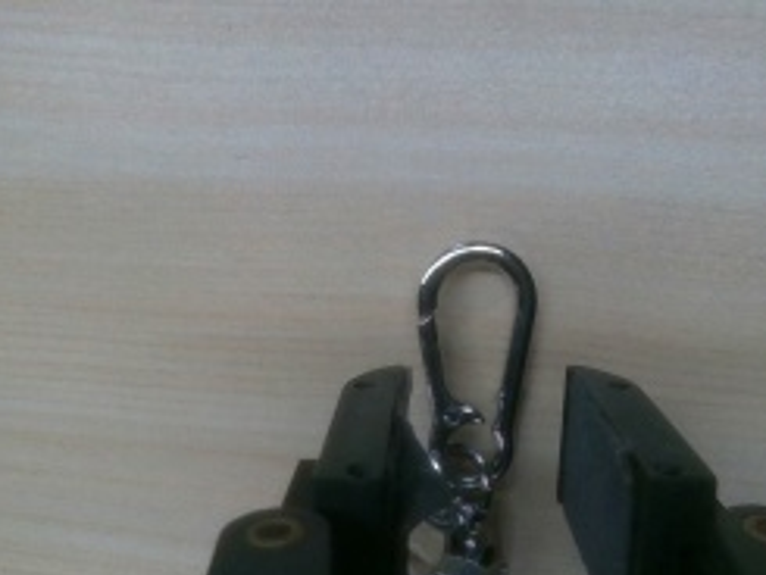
From one end to the other, the carabiner clip located at 461,460 is roughly 4.6 cm.
For the carabiner clip located at 461,460, the width is 1.8 cm.
In this image, the depth of the carabiner clip located at 461,460 is roughly 13.2 cm.
